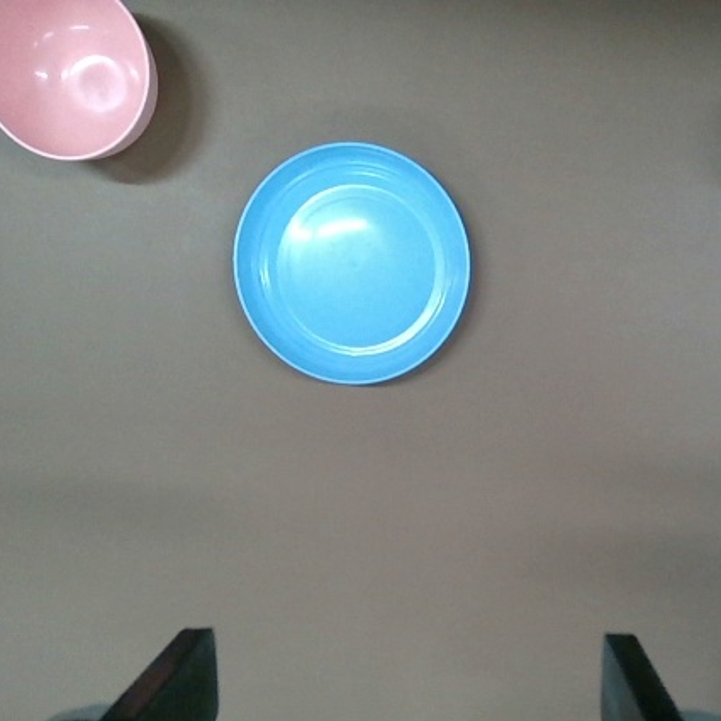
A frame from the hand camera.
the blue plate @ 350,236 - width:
19.7 cm
